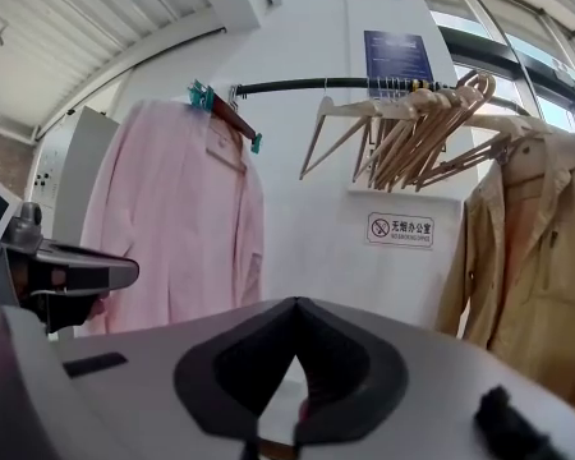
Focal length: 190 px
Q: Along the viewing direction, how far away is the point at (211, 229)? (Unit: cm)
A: 40.8 cm
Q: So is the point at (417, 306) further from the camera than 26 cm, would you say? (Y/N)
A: Y
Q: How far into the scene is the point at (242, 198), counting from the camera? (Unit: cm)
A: 51.3 cm
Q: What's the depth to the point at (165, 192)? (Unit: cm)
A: 30.4 cm
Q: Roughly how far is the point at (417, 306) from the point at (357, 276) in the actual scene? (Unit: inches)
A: 9.7 in
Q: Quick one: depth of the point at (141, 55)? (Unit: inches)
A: 40.5 in
